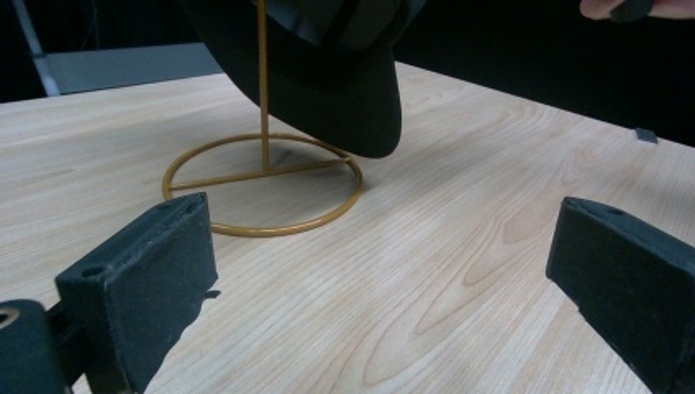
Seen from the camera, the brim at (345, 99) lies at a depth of 23 cm.
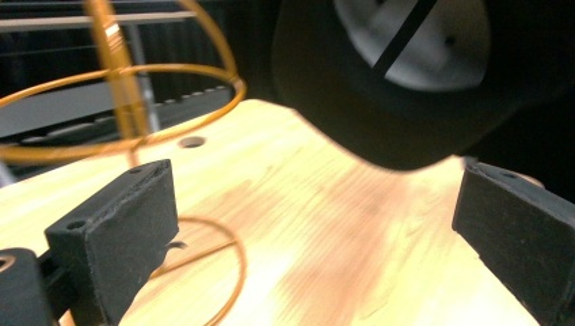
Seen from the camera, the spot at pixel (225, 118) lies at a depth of 64 cm.
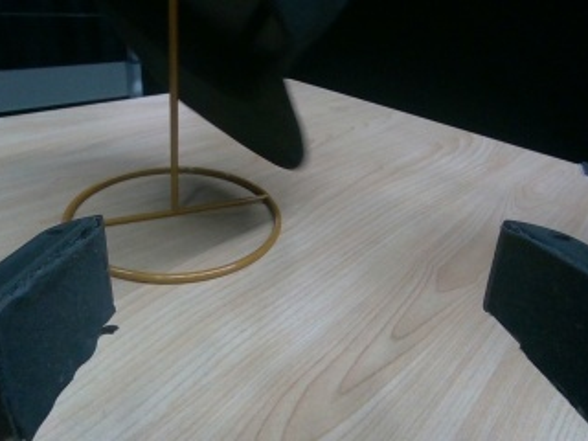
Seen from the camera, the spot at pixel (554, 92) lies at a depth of 57 cm.
